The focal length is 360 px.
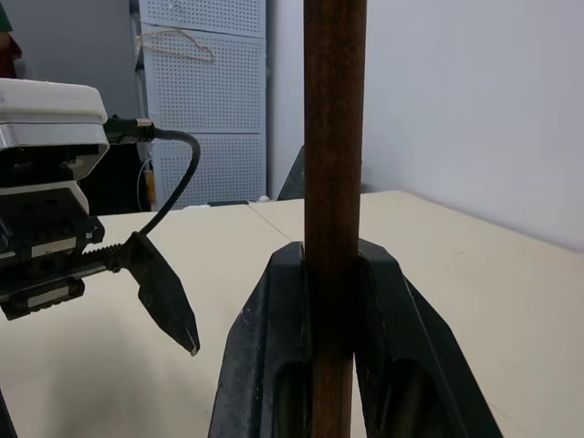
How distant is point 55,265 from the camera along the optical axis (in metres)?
0.179

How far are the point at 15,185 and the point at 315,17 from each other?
155 mm

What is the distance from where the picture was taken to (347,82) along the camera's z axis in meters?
0.069

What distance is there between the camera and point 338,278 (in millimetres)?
78

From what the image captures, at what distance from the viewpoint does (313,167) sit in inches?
2.91

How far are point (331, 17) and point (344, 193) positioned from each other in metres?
0.034

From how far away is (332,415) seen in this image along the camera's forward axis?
0.089 m

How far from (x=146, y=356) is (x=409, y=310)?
288 mm

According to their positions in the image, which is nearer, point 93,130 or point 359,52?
point 359,52

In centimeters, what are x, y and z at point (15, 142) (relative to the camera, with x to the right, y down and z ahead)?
(-10.0, -2.8, 13.1)

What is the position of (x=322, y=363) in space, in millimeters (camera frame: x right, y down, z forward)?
(8, 34, 84)

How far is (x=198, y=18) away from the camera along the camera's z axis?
120.6 centimetres

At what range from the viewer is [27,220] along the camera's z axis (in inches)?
6.18

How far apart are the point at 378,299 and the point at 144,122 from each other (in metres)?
0.164

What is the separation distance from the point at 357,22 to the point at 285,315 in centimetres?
5.6

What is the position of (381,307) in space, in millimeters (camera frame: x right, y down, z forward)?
(17, 16, 65)

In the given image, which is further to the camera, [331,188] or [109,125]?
[109,125]

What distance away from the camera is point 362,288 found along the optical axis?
0.250 ft

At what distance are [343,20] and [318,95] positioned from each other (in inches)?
0.56

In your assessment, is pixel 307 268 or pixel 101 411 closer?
pixel 307 268

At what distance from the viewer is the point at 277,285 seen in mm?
70

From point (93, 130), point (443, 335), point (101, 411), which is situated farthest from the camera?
point (101, 411)

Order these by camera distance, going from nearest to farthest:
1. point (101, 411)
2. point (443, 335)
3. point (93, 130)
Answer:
1. point (443, 335)
2. point (93, 130)
3. point (101, 411)
